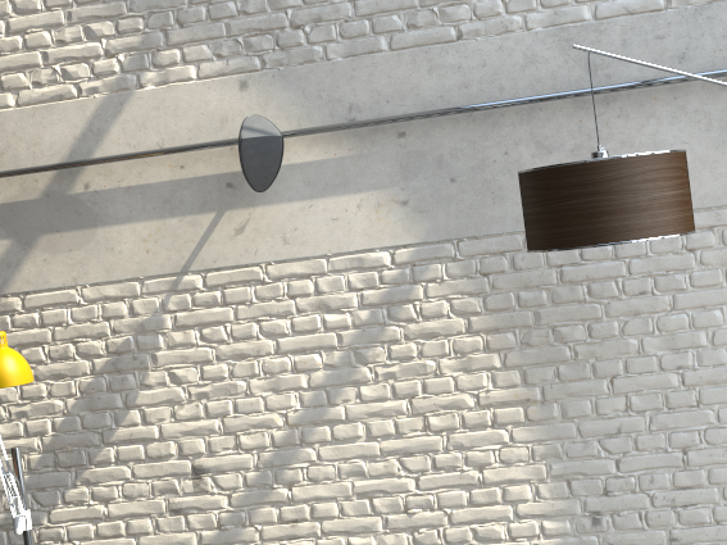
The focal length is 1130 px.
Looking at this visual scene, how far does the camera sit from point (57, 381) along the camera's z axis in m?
4.95

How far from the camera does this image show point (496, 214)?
4.52 metres

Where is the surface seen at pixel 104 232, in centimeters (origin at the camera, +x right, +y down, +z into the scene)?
(-109, -17, 486)

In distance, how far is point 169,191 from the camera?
15.7ft

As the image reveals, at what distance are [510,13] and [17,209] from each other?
88.3 inches

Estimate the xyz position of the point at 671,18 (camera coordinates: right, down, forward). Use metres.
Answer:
(1.20, -0.99, 4.34)

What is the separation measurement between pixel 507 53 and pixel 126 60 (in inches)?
62.6

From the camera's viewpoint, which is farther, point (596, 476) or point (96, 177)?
point (96, 177)

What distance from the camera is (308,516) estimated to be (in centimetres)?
476

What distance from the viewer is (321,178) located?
15.3 feet

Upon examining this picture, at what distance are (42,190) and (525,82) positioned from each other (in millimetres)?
2087

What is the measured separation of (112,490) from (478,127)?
219 cm

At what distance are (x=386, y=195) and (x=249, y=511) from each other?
145 centimetres

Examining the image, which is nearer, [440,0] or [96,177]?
[440,0]

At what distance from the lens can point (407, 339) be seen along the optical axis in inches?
182

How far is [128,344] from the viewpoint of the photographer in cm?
486

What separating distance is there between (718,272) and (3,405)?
3062 millimetres

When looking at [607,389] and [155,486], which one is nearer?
[607,389]

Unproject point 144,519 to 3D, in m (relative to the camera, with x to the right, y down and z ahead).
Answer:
(-0.93, 1.05, 4.90)

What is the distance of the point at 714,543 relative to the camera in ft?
14.6

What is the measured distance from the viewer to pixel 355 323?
467cm
